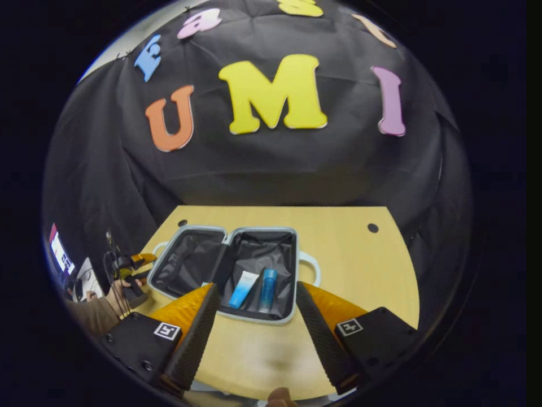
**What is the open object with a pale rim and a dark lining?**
A small suitcase

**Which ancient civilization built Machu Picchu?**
The Inca

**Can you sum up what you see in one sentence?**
I see an open case holding a couple of items on a wooden table, with colorful letters on a black cloth behind it.

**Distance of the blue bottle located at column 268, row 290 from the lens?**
40.2 cm, roughly.

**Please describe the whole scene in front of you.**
A light wooden table stands before a black cloth decorated with big colorful letters. On the table lies an open case with a dark lining and two small items inside. My gripper's black and orange fingers reach in from the bottom, and a hand and some equipment show at the left.

